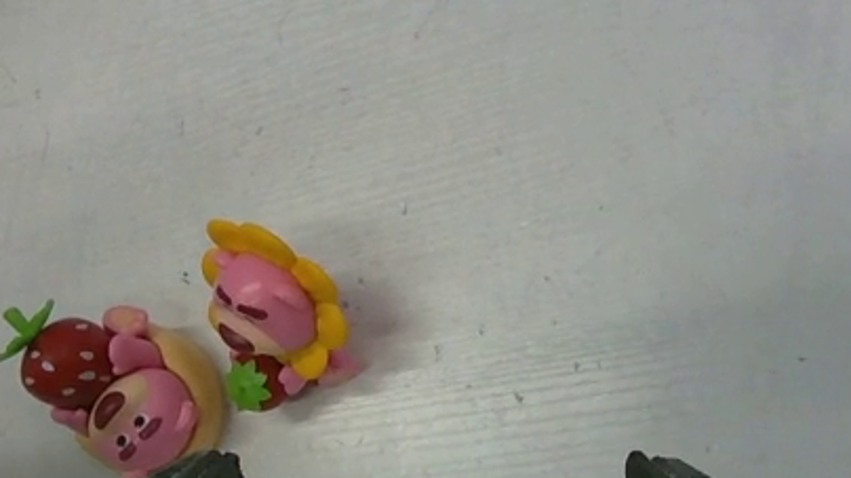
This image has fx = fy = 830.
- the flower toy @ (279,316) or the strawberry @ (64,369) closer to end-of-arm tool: the flower toy
